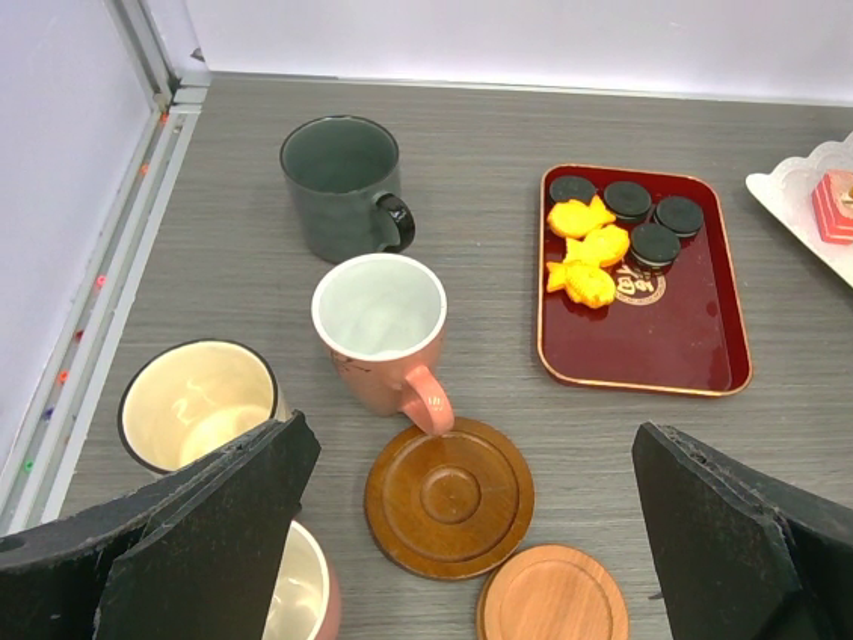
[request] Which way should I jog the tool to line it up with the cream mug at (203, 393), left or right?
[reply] It's left for the cream mug at (203, 393).
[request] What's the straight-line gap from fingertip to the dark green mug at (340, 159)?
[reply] About 408 mm from the dark green mug at (340, 159).
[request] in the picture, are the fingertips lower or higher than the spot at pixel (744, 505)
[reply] The fingertips are higher in the picture.
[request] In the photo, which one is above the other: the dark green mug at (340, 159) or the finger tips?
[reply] The dark green mug at (340, 159) appears above the finger tips in the photo.
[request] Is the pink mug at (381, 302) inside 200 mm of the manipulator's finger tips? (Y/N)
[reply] N
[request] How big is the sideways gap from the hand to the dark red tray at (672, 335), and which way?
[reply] About 160 mm to the right.
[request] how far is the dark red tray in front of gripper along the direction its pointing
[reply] Approx. 247 mm.
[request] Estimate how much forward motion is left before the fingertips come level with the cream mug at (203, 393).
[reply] Something like 150 mm.
